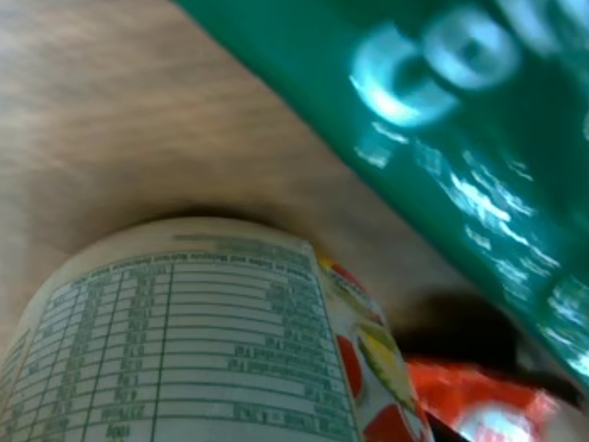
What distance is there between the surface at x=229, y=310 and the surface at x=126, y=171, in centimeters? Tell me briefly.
Approximately 3 cm.
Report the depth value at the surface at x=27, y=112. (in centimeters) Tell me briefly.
Maybe 8 cm.
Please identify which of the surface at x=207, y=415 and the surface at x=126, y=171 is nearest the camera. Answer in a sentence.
The closer one is the surface at x=207, y=415.
